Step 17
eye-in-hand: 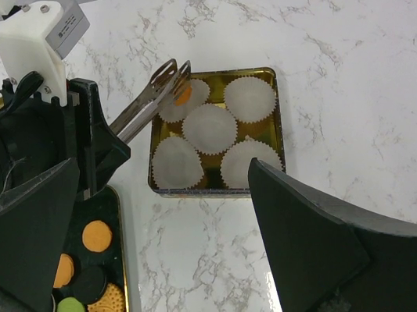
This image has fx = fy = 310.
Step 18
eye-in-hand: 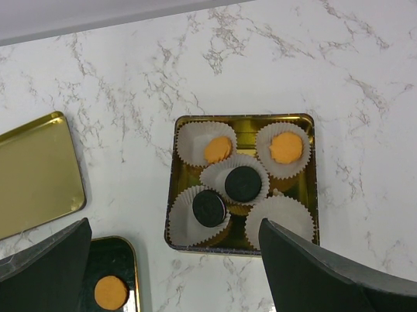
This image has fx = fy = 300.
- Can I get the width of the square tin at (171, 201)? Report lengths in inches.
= 6.8
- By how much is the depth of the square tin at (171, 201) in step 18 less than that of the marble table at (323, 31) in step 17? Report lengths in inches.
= 4.3
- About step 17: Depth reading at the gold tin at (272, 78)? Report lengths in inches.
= 16.6
